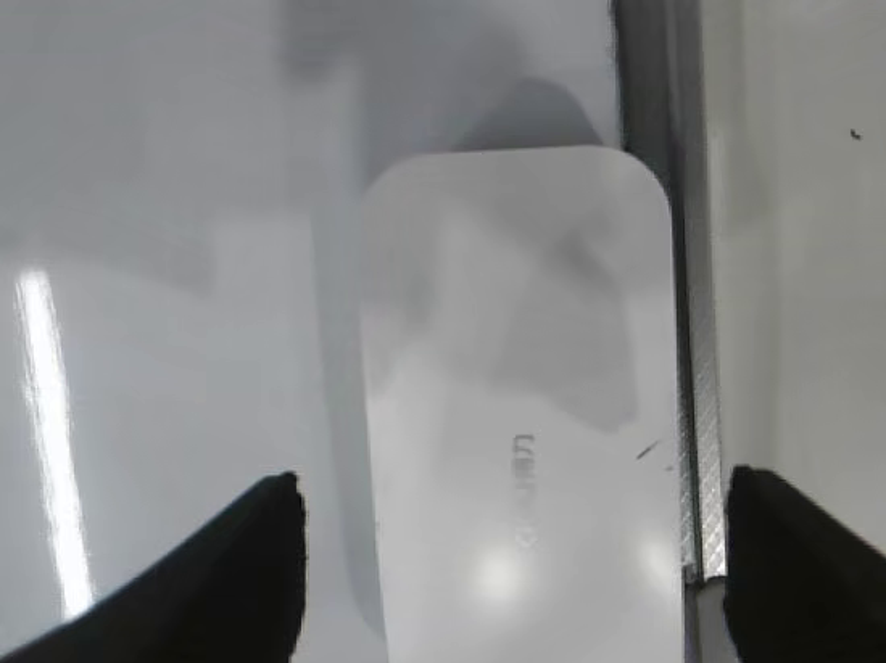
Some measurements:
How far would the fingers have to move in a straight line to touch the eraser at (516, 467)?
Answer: Roughly 31 mm
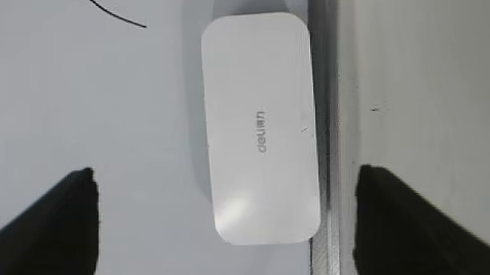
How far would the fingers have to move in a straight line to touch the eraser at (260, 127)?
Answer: Roughly 150 mm
